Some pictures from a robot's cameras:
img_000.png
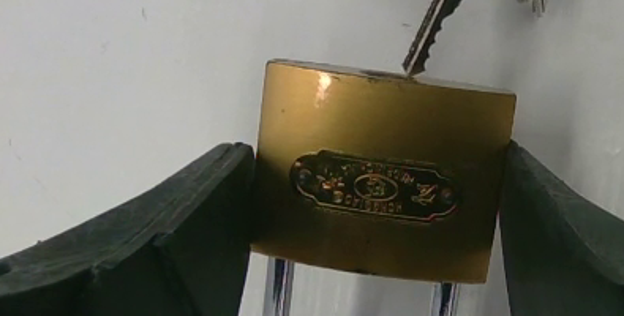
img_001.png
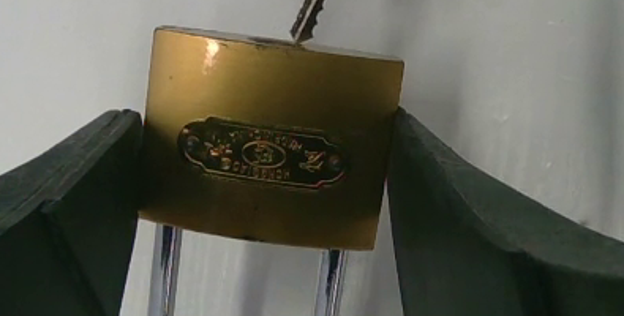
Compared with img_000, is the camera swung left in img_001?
No

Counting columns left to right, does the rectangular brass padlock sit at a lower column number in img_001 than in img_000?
Yes

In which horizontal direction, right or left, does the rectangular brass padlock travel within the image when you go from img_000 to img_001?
Left

